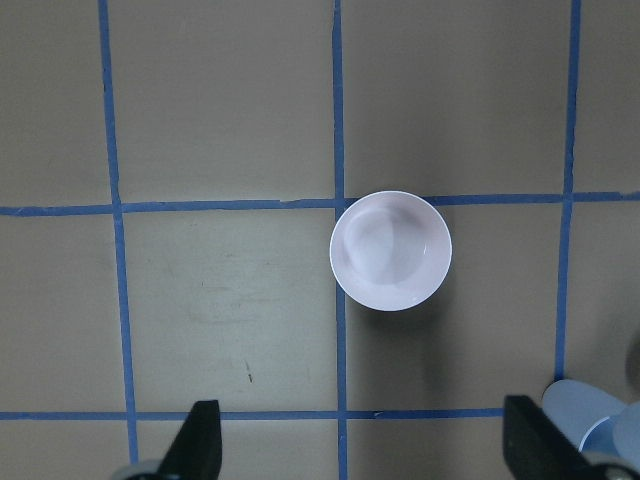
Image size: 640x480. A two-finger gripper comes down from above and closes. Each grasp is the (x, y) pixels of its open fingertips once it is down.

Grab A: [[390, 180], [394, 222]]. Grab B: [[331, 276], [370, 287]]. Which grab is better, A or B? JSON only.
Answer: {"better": "A", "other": "slips"}

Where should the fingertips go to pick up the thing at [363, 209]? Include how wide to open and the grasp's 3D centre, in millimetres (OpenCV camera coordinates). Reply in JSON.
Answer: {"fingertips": [[397, 264], [450, 293]], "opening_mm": 63, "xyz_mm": [106, 39, 485]}

